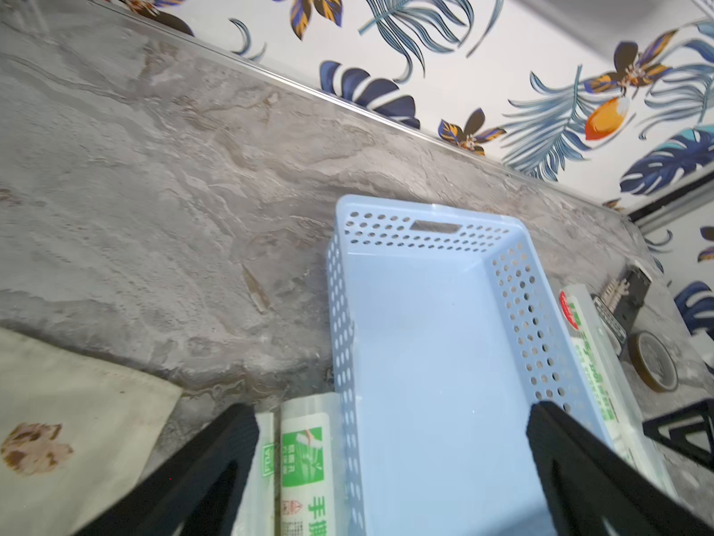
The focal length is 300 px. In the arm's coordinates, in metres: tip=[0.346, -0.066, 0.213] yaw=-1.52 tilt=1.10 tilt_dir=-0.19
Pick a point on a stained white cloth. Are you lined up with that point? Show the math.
Stained white cloth: pixel (41, 387)
Spot straight below the gripper: (301, 444)
Gap right in the image ~ -0.167 m
Gap up in the image ~ 0.029 m
Image right, in the arm's axes = (cos(yaw), sin(yaw)) = (cos(-1.52), sin(-1.52)) = (0.051, -0.999)
Image up, in the arm's axes = (-sin(yaw), cos(yaw)) = (0.999, 0.051)
Move = gap right * image right + gap up * image up = -0.167 * (0.051, -0.999) + 0.029 * (0.999, 0.051) = (0.020, 0.168) m
New position = tip + move = (0.346, -0.066) + (0.020, 0.168) = (0.366, 0.102) m
Length of the move = sqrt(0.020**2 + 0.168**2) = 0.169 m
Lined up (within 0.02 m)? 0.169 >= 0.02, so no
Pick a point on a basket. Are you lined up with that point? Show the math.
Basket: pixel (451, 347)
Spot straight below the gripper: (301, 444)
Gap right in the image ~ 0.167 m
Gap up in the image ~ 0.098 m
Image right, in the arm's axes = (cos(yaw), sin(yaw)) = (cos(-1.52), sin(-1.52)) = (0.051, -0.999)
Image up, in the arm's axes = (-sin(yaw), cos(yaw)) = (0.999, 0.051)
Move = gap right * image right + gap up * image up = 0.167 * (0.051, -0.999) + 0.098 * (0.999, 0.051) = (0.106, -0.162) m
New position = tip + move = (0.346, -0.066) + (0.106, -0.162) = (0.452, -0.228) m
Length of the move = sqrt(0.106**2 + (-0.162)**2) = 0.194 m
Lined up (within 0.02 m)? 0.194 >= 0.02, so no
